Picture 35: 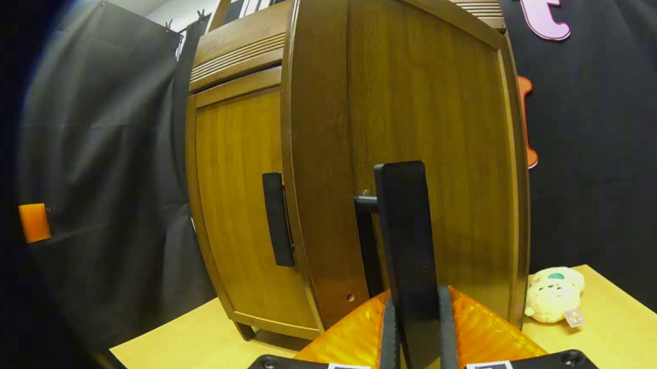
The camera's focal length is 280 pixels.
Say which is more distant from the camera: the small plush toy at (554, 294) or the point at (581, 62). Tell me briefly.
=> Farther: the point at (581, 62)
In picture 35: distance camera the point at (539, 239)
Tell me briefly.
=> Looks like 66.3 centimetres.
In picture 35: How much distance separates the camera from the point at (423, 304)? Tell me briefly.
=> Its depth is about 12.0 centimetres.
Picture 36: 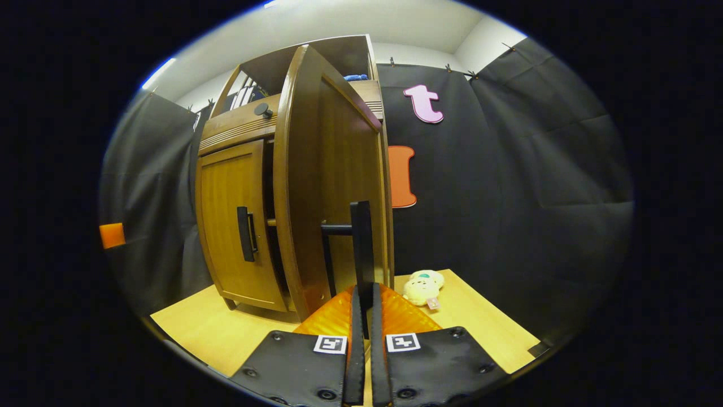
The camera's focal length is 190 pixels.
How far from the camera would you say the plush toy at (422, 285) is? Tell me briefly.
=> It's roughly 57.0 centimetres from the lens.
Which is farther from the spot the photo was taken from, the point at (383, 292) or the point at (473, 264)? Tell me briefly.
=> The point at (473, 264) is more distant.
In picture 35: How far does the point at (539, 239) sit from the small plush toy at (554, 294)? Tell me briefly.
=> Somewhere around 33.3 centimetres.
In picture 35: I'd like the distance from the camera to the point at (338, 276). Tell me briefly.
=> I'd say 14.9 centimetres.
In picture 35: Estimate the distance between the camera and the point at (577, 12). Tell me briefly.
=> Close to 47.8 centimetres.
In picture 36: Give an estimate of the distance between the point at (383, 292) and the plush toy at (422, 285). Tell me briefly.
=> Looks like 54.4 centimetres.
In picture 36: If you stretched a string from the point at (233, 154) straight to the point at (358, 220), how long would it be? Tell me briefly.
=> Roughly 46.3 centimetres.
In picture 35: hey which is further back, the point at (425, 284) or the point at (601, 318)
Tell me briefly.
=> The point at (601, 318) is deeper.
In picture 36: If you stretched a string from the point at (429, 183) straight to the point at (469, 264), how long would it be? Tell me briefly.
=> approx 55.8 centimetres
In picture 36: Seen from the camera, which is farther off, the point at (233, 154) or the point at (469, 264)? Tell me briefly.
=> The point at (469, 264) is the more distant one.
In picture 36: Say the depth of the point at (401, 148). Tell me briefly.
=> 85.1 centimetres, roughly.
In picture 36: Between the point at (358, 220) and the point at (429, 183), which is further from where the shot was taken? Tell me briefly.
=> The point at (429, 183).
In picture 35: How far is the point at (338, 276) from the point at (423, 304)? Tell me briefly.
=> Approximately 5.0 centimetres.
